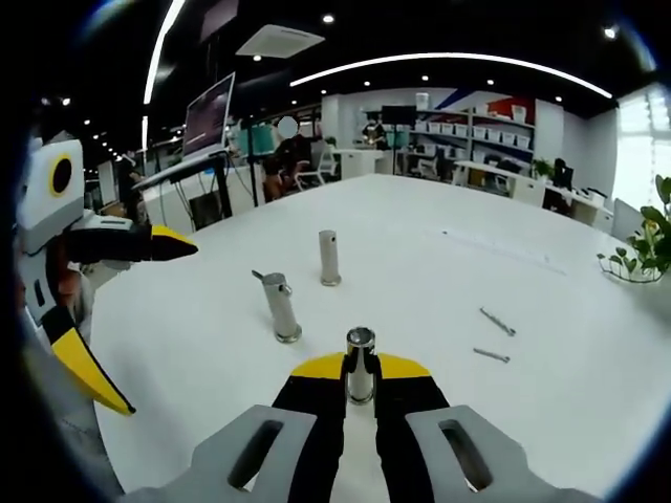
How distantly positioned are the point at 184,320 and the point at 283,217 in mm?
336

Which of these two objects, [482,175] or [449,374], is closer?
[449,374]

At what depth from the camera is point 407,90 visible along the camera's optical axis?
14.020ft

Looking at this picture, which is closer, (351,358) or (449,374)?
(351,358)

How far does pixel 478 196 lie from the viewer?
0.712m

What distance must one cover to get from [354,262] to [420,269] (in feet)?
0.298

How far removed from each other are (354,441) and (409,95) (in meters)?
6.024

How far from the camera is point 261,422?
0.046 meters

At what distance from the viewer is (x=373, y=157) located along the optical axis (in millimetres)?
3481

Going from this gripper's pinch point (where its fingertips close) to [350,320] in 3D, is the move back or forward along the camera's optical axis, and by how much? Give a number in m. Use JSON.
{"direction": "forward", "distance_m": 0.085}

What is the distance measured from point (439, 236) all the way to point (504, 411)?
0.321 metres

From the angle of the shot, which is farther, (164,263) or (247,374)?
(164,263)

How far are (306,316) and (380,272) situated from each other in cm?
11.4

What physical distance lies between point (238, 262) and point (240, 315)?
126 mm

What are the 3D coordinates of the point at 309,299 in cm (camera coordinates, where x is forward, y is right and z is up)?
(23.9, -4.4, -4.8)

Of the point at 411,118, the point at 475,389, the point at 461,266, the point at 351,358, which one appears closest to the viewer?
the point at 351,358

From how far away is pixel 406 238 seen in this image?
375 mm

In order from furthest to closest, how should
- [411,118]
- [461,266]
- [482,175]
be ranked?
[482,175] > [411,118] > [461,266]

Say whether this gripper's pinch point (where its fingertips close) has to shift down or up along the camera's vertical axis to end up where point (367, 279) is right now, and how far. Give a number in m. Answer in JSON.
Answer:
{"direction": "up", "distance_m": 0.033}

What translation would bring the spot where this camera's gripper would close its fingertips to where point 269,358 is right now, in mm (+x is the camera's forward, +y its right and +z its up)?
(42, -73, -27)

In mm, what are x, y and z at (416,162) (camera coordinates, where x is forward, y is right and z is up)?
(4473, 1479, 2054)

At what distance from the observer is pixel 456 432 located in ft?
0.141

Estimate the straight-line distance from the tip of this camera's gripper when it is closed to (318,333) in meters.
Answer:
0.079

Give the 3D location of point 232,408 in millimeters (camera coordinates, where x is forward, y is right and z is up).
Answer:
(120, -89, -115)

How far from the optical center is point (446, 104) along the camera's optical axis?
406.3 cm

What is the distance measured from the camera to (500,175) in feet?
10.581

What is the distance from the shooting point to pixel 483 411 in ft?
0.369
